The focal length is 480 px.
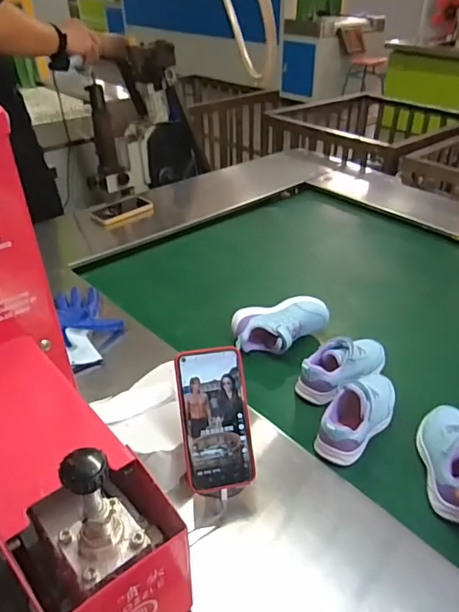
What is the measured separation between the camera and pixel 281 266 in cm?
113.1

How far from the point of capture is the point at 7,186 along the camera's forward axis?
1.024ft

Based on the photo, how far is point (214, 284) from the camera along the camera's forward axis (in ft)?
3.501

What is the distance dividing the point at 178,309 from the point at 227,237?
291 millimetres

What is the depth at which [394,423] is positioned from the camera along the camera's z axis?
2.262ft

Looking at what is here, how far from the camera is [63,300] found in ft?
2.959

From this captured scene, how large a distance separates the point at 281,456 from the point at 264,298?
0.456m

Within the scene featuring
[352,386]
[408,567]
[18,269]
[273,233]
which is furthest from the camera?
[273,233]

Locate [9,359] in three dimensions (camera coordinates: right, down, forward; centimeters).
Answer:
(-15.3, 3.9, 34.3)

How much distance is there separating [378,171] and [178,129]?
0.668m

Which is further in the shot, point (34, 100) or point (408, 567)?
point (34, 100)

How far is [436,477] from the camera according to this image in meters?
0.573

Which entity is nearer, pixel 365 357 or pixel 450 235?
pixel 365 357

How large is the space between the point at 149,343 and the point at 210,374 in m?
0.286

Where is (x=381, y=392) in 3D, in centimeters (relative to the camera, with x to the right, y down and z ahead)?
(22.4, 12.7, 67.8)

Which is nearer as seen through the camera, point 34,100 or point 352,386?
point 352,386

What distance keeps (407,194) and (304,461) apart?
1.203m

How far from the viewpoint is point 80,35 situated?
128.2 cm

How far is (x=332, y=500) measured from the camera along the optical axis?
22.14 inches

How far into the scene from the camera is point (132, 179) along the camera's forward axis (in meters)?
1.604

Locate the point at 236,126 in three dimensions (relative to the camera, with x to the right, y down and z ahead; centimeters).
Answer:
(4.4, -85.4, 235.7)

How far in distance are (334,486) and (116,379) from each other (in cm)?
36.6

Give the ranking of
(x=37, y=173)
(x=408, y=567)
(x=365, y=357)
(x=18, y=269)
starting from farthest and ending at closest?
(x=37, y=173) → (x=365, y=357) → (x=408, y=567) → (x=18, y=269)
